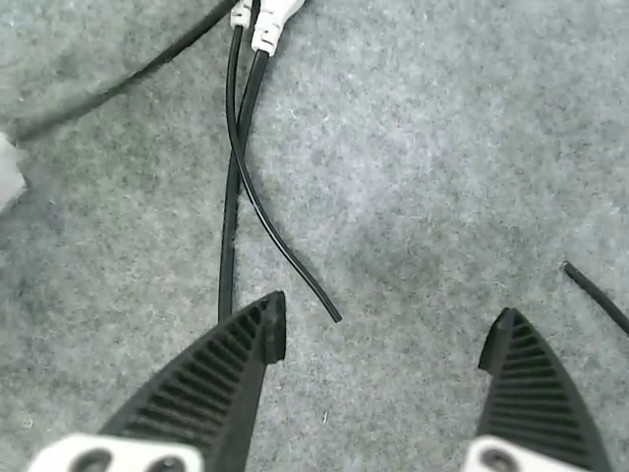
Q: distance camera the spot at pixel (103,333)
In centimeters, please. Leave out the unit.
A: 17.9
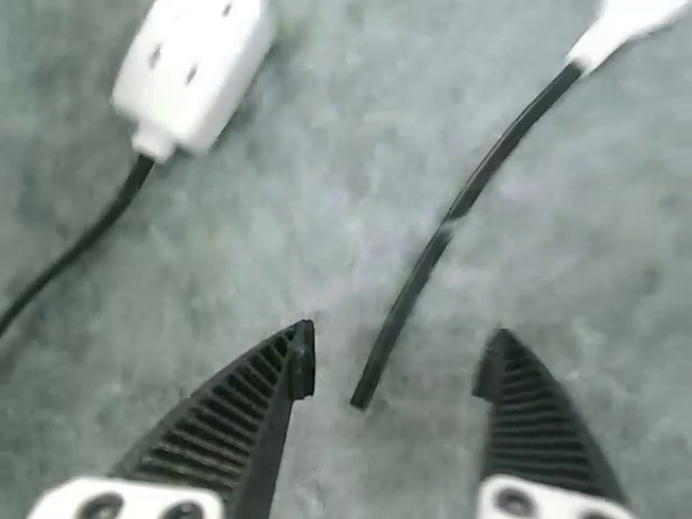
Q: distance camera the outlet socket at (195,58)
In centimeters, please. Leave out the unit.
A: 14.1
